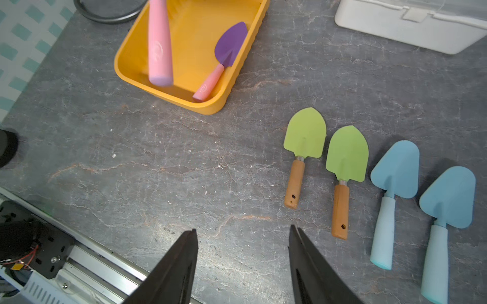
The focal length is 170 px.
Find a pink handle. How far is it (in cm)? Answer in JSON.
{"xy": [159, 35], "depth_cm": 18.4}
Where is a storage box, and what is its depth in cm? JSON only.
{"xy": [200, 19], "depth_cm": 43.7}
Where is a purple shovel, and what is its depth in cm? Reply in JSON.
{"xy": [229, 44], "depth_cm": 40.1}
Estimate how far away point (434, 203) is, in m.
0.284
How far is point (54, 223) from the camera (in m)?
0.354
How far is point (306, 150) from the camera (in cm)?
33.1
